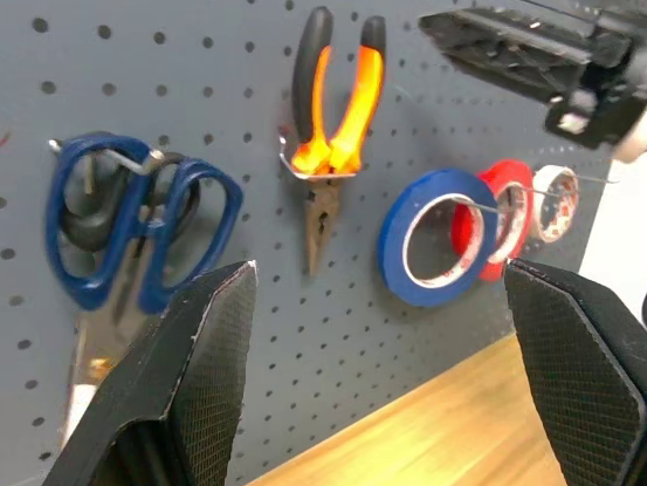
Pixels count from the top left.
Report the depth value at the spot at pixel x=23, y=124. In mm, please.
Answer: 202
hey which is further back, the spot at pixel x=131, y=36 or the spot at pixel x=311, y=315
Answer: spot at pixel x=311, y=315
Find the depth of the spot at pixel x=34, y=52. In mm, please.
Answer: 196
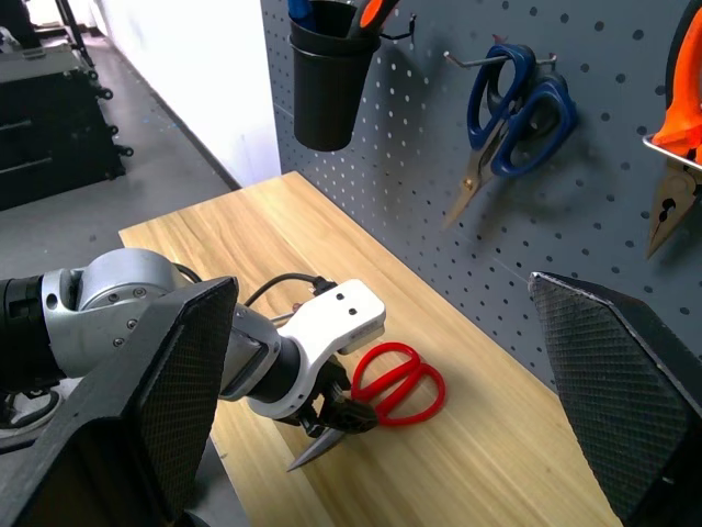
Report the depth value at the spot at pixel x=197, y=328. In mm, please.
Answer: 79
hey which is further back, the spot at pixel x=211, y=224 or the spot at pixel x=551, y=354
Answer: spot at pixel x=211, y=224
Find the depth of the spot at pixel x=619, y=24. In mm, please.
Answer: 250
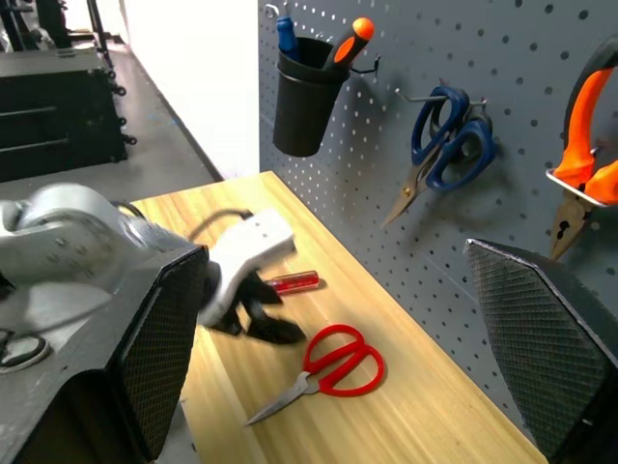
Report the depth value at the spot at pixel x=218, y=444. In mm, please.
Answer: 352
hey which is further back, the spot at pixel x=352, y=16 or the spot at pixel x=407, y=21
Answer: spot at pixel x=352, y=16
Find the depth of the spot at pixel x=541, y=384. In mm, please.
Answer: 73
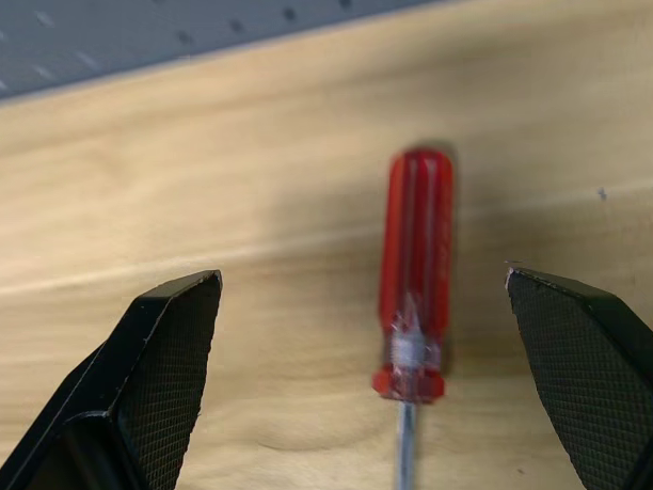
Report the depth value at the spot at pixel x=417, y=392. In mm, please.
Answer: 129
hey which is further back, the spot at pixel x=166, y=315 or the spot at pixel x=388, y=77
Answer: spot at pixel x=388, y=77
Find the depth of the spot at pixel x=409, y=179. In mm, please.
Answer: 148
